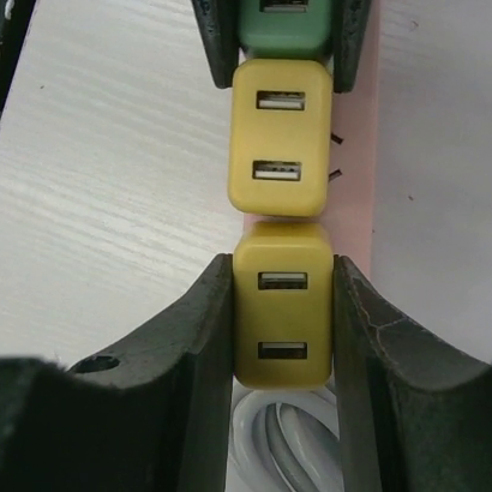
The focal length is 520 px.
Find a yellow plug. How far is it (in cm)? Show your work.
Pixel: (282, 263)
Edges: (283, 223), (283, 388)
Size in the image = 388 - 223 = 165 px
Physical size: about 4.2 cm
Distance = focal length * physical size / size in the image = 520 * 4.2 / 165 = 13.2 cm
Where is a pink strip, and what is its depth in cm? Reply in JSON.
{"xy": [346, 219], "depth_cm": 19.7}
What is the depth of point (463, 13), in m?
0.210
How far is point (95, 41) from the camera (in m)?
0.213
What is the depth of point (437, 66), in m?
0.211
